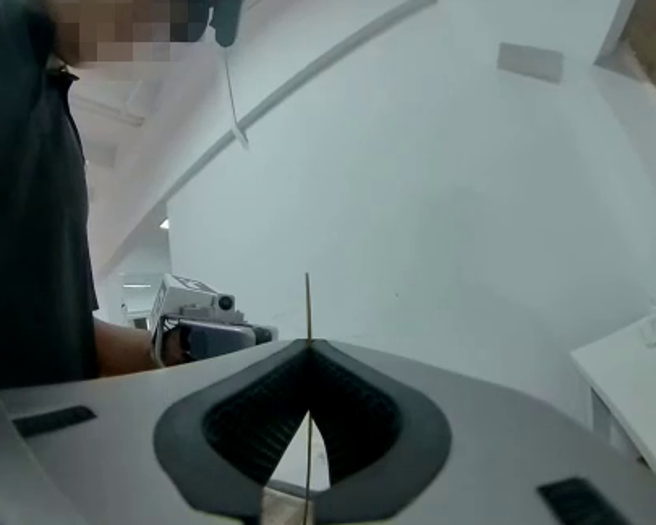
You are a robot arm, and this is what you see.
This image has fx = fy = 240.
Operator: How far is the surface at (387, 112) from where the picture was taken?
(A) 86 centimeters
(B) 189 centimeters
(C) 39 centimeters
Robot: A
Operator: What's the length of the vector from the surface at (177, 123) to the surface at (287, 187)?
(A) 141 centimeters
(B) 457 centimeters
(C) 78 centimeters
(D) 254 centimeters
Robot: A
Operator: Can you tell how far the surface at (287, 187) is from the camera?
(A) 113 centimeters
(B) 58 centimeters
Robot: A
Operator: i need the depth for the surface at (452, 179)
(A) 76 centimeters
(B) 125 centimeters
Robot: A
Operator: Answer this for the image: the surface at (519, 227) closer to the camera than the surface at (227, 174)?
(A) No
(B) Yes
Robot: B
